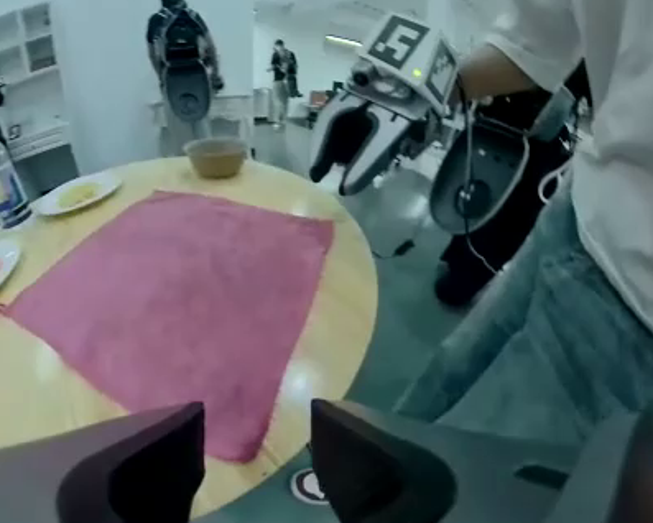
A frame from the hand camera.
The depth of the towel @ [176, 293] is 18.8 centimeters.
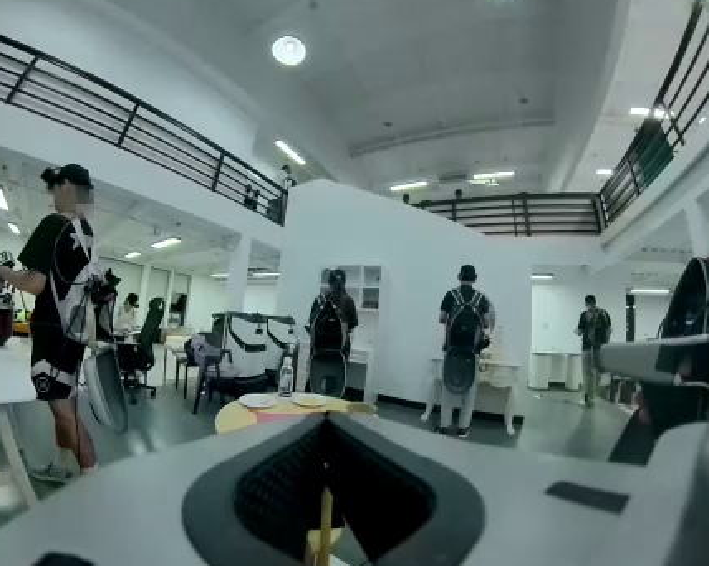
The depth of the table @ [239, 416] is 75.8 centimeters.
